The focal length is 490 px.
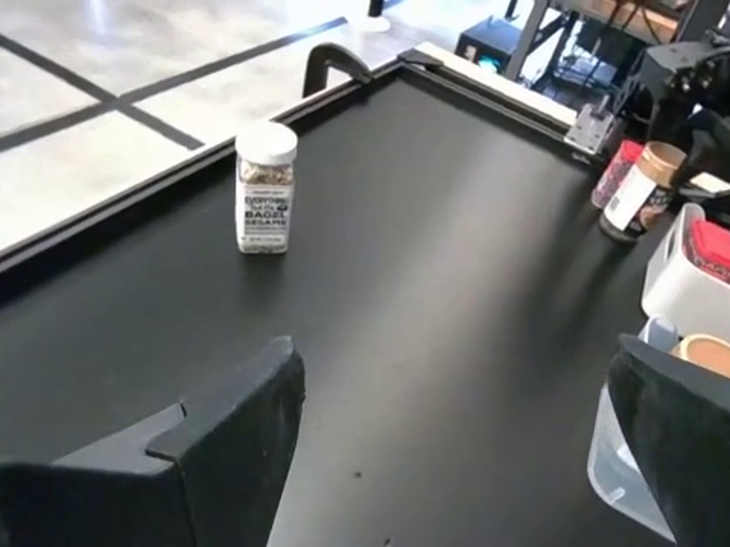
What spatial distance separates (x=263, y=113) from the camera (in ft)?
7.775

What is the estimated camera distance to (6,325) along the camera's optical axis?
35.9 centimetres

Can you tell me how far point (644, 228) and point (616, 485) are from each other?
35.4 centimetres

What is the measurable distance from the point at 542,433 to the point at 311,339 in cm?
19.6

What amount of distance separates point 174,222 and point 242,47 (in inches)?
105.58

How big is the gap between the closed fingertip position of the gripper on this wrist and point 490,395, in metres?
0.302

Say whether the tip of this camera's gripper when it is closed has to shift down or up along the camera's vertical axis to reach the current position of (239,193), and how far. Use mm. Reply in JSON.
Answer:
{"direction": "up", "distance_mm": 85}

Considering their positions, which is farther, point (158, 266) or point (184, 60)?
point (184, 60)

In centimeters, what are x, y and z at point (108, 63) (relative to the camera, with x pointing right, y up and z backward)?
(-117.7, 97.5, -239.3)

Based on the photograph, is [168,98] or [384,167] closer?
[384,167]

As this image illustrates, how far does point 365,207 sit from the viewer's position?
531 mm

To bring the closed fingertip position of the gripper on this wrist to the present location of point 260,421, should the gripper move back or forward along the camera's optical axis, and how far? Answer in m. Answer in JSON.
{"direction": "back", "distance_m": 0.026}

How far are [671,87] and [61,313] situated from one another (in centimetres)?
54.8

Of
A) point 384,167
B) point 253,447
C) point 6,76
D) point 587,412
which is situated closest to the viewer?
point 253,447

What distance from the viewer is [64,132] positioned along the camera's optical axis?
1.960 m

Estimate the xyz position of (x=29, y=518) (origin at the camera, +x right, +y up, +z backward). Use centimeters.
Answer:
(-2.6, -1.9, -4.0)

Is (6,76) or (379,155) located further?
(6,76)

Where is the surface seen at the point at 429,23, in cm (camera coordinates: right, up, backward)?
(51.3, 195.5, -382.4)

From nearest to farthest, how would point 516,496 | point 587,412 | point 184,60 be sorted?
1. point 516,496
2. point 587,412
3. point 184,60

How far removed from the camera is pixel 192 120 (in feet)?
7.202

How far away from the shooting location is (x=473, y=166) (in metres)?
0.637

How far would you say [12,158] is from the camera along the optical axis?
5.901 feet

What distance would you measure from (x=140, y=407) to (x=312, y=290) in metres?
0.159

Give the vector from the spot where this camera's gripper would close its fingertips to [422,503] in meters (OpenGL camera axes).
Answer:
(0.018, -0.131, -0.211)

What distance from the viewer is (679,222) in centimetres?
51.0

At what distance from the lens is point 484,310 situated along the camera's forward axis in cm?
45.6

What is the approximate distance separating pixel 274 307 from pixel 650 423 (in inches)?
13.79
